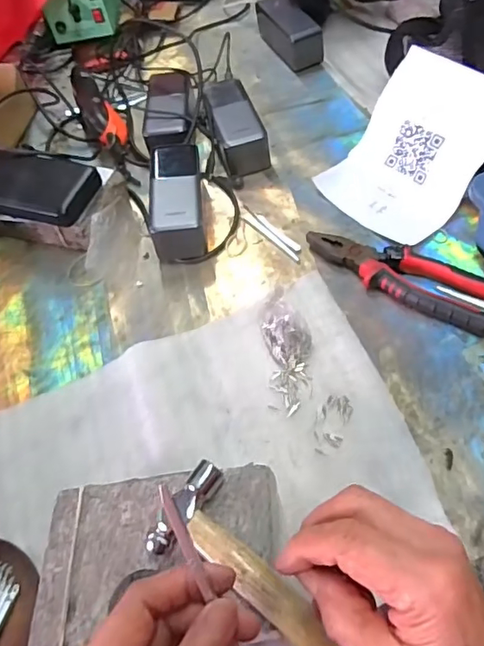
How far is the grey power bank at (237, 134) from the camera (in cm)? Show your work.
Opposite edges: (221, 80), (253, 174)
Actual size ≈ 12.3 cm
Apparent size = √((253 - 221)² + (174 - 80)²) = 99 px
Focal length ≈ 530 px
Depth = focal length · actual size / apparent size = 530 · 12.3 / 99 = 65.8 cm
